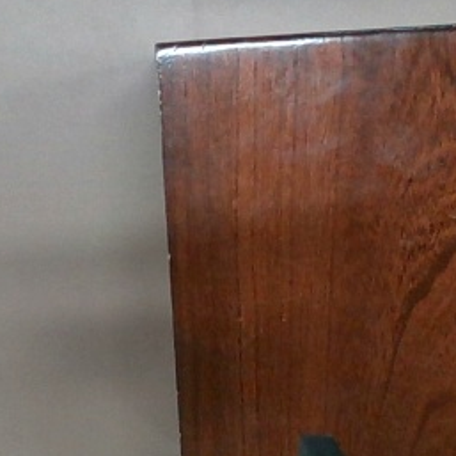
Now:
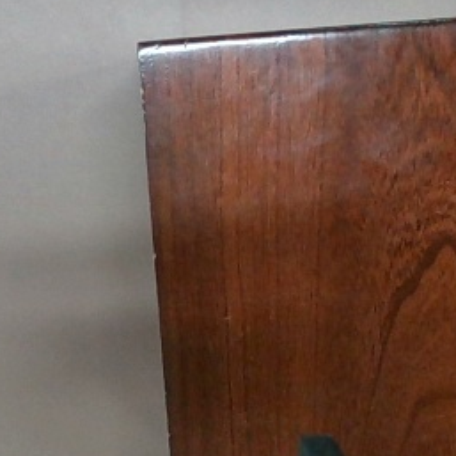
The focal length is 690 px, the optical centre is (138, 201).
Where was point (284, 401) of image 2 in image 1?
[296, 403]
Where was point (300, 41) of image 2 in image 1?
[318, 45]
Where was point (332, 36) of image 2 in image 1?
[349, 40]
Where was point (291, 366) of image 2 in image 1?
[303, 368]
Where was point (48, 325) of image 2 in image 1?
[56, 324]
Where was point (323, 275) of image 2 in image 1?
[337, 278]
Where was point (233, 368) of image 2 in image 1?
[245, 369]
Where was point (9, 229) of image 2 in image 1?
[19, 228]
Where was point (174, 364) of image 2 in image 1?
[187, 364]
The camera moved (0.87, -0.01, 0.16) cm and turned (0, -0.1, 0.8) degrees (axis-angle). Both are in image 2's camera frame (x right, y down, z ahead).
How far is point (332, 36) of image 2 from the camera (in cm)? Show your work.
In image 1: (349, 40)
Lens distortion: small
Corrected for the turn = (349, 40) rotated by (0, 0.1, -0.8) degrees = (348, 37)
Disparity in x = 348 − 332 = 16 px
Pixels from centre = 348 − 138 = 210 px
Depth = (focal length × move right − pixels from centre × move ahead) / disparity = (690 × 0.87 − 210 × 0.16) / 16 = (600.3 − 33.6) / 16 = 566.7 / 16 = 35.4 cm
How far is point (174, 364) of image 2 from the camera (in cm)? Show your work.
In image 1: (187, 364)
Lens distortion: small
Corrected for the turn = (187, 364) rotated by (0, 0.1, -0.8) degrees = (190, 363)
Disparity in x = 190 − 174 = 16 px
Pixels from centre = 190 − 138 = 52 px
Depth = (focal length × move right − pixels from centre × move ahead) / disparity = (690 × 0.87 − 52 × 0.16) / 16 = (600.3 − 8.32) / 16 = 591.98 / 16 = 37.0 cm
